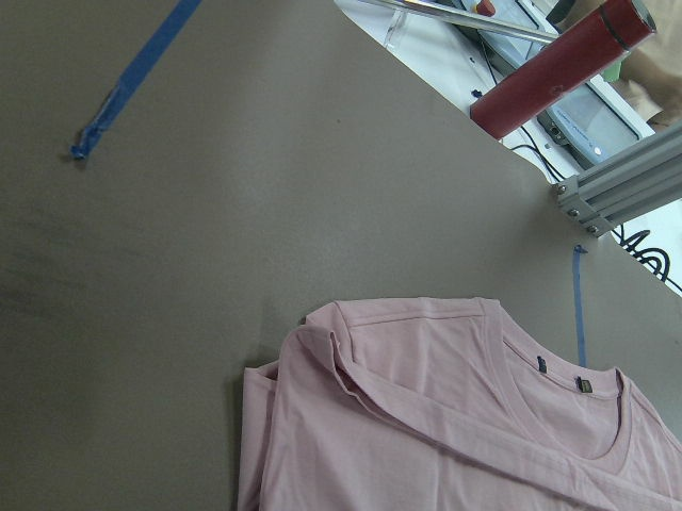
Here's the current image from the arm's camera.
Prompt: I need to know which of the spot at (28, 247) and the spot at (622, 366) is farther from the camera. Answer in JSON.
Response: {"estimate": "spot at (622, 366)"}

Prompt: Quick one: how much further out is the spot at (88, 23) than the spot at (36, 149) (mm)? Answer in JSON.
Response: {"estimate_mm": 42}

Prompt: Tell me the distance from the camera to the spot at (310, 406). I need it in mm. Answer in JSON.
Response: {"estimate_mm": 250}

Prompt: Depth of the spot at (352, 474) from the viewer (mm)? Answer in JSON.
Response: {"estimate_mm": 252}

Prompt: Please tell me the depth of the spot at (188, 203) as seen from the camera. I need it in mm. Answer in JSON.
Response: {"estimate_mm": 259}

